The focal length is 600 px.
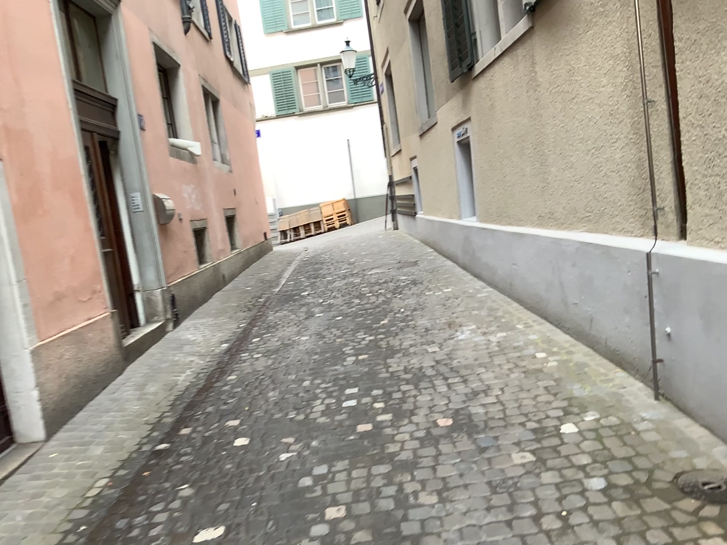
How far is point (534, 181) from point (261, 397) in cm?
272

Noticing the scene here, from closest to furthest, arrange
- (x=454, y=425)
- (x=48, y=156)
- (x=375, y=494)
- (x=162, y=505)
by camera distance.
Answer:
(x=375, y=494) < (x=162, y=505) < (x=454, y=425) < (x=48, y=156)

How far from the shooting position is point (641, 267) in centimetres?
340

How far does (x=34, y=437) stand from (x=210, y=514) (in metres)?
1.60

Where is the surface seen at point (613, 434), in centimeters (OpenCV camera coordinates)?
(123, 77, 290)

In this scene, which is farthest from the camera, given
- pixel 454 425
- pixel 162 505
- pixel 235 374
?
pixel 235 374

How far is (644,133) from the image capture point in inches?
125

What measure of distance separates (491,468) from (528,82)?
9.92 feet

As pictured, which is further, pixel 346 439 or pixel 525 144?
pixel 525 144

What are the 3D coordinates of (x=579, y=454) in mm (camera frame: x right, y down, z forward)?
(1017, 831, 2766)

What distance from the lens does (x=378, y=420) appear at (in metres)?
3.50

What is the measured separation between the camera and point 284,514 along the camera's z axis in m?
2.67

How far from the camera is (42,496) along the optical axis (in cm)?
311

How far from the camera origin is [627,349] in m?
3.67

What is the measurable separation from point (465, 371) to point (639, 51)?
215 centimetres

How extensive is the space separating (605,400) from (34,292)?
3546mm

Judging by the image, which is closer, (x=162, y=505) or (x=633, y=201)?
(x=162, y=505)

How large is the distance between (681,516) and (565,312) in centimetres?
262

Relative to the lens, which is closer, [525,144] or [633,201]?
[633,201]

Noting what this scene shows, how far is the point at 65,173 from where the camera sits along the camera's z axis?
14.5 feet

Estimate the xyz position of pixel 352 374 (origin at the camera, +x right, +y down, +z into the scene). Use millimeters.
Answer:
(-37, 734, 4348)

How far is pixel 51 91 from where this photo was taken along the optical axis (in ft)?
14.3

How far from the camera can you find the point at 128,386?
4.73 m
